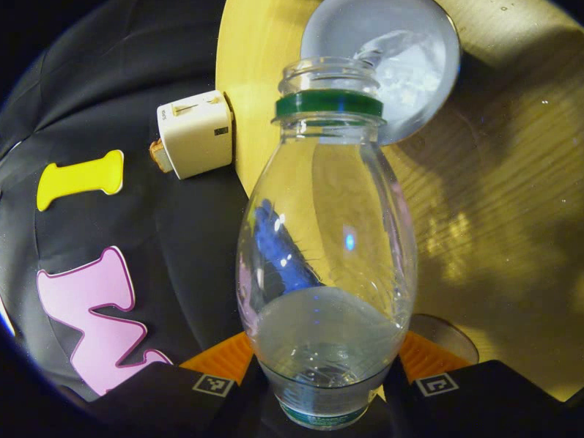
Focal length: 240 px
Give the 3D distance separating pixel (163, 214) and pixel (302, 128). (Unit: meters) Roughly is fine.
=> 0.50
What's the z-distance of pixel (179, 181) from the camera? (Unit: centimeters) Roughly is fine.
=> 50
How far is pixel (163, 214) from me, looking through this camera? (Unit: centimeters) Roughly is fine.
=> 47
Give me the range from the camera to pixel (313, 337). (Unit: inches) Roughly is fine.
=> 3
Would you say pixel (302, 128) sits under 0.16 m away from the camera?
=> yes
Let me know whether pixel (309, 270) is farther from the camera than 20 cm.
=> no
